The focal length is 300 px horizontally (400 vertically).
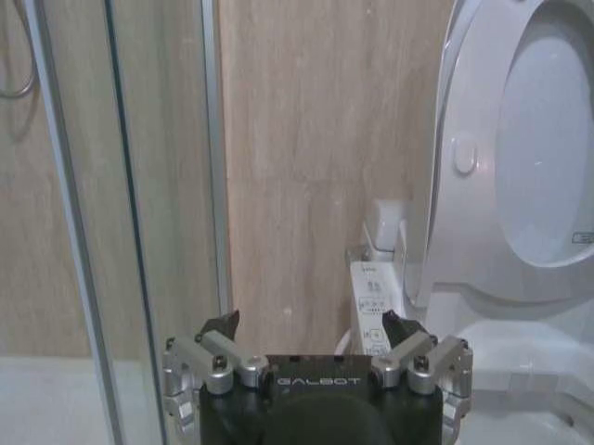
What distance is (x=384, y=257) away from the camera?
1.998 ft

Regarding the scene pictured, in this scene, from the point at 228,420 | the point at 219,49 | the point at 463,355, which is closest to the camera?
the point at 228,420

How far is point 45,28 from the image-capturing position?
11.97 inches

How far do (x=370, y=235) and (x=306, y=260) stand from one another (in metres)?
0.192

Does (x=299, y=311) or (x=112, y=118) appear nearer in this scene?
(x=112, y=118)

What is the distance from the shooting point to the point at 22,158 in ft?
2.462

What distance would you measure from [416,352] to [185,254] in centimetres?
55.4

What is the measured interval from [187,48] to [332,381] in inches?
24.69

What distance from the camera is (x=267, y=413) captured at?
0.356ft

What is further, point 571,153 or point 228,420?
point 571,153

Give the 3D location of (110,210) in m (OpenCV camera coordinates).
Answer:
(-0.219, -0.013, 0.347)

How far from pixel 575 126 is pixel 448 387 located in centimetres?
54.5

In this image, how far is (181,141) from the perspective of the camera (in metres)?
0.591

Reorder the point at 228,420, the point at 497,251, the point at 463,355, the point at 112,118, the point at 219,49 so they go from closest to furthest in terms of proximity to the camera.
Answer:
1. the point at 228,420
2. the point at 463,355
3. the point at 112,118
4. the point at 497,251
5. the point at 219,49

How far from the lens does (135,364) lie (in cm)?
37.2

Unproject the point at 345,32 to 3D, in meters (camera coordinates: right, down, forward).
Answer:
(0.107, -0.336, 0.697)

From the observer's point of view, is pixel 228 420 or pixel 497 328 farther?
pixel 497 328

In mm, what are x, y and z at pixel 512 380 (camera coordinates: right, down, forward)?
(289, 158, 402)

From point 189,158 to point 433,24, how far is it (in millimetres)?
598

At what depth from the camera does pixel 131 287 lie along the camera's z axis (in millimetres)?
367

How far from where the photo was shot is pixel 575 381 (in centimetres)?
40.8

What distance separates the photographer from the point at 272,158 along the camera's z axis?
0.743m

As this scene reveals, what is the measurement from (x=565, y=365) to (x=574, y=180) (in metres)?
0.233
